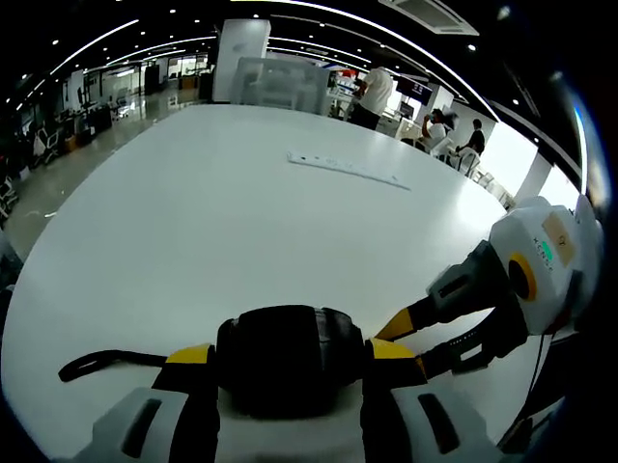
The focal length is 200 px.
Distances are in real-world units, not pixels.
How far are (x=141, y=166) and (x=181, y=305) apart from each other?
298 mm

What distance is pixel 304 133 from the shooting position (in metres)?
0.520

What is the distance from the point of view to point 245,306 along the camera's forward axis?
168mm

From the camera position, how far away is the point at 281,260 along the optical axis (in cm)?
21.0

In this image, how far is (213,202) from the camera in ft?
0.816

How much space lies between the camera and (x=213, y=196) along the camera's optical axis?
0.840 feet

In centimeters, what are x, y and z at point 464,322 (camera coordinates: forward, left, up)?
(19.8, -22.9, -10.9)

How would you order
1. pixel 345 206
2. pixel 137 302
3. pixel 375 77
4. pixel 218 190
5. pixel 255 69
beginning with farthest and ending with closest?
pixel 375 77
pixel 255 69
pixel 345 206
pixel 218 190
pixel 137 302

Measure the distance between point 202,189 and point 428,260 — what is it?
34.5 cm

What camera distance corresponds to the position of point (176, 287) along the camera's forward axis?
0.529ft

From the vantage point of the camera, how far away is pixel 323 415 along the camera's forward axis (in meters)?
0.114

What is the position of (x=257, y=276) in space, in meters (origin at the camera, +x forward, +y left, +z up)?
(0.190, 0.039, -0.031)

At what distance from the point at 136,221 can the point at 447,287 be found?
1.093ft

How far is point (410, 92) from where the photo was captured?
333.2 centimetres

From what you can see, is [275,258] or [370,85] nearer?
[275,258]

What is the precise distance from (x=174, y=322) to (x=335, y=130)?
71.0 cm

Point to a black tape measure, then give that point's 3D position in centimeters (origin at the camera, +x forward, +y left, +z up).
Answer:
(290, 362), at (7.0, 0.3, -4.6)

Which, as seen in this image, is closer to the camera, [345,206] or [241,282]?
[241,282]
